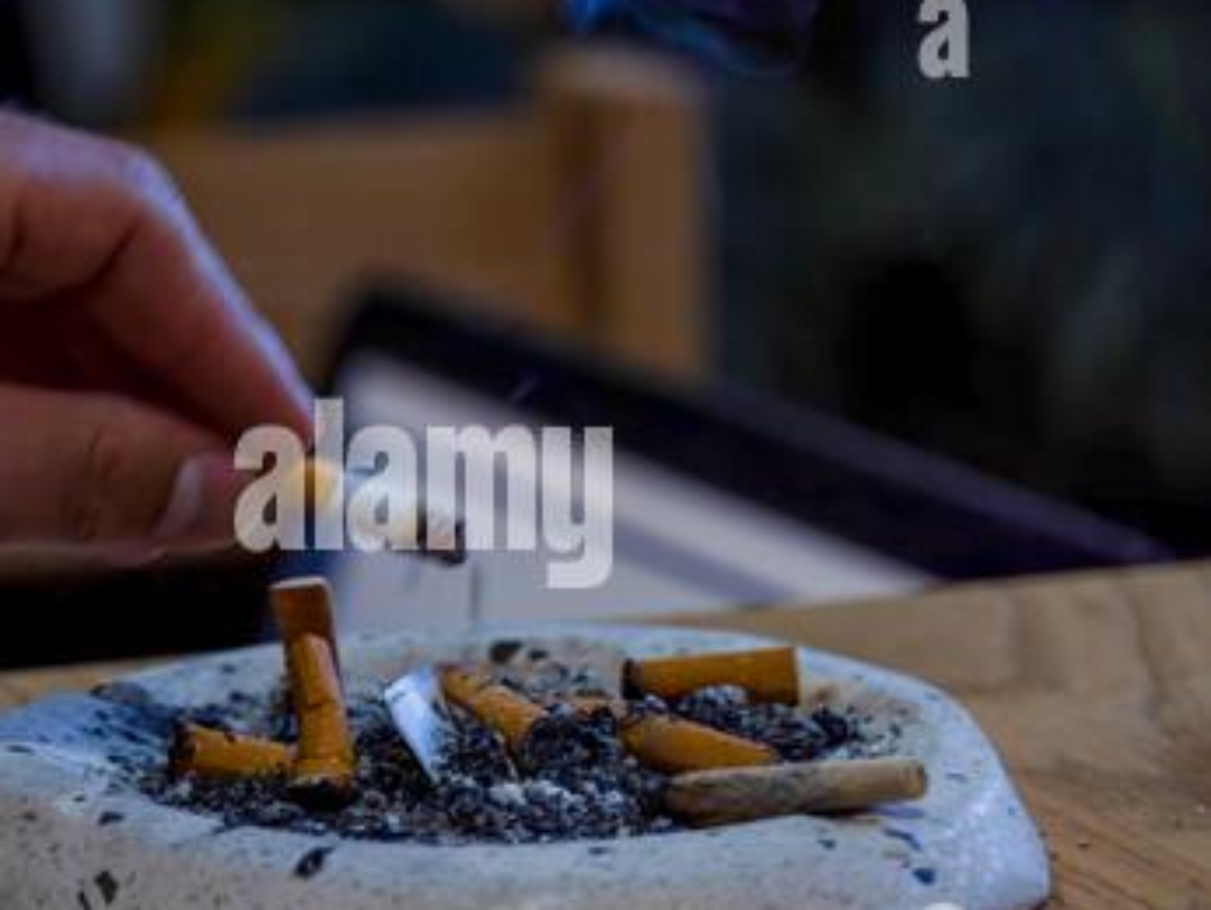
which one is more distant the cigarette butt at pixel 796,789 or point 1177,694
Point 1177,694 is the more distant one.
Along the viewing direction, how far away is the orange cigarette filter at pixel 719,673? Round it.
The camera is 70 cm from the orange cigarette filter at pixel 719,673.
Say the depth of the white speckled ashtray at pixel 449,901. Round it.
Approximately 63 cm.
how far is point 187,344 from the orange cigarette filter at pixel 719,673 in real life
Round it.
Estimated: 9 cm.
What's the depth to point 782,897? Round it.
63 cm, roughly.
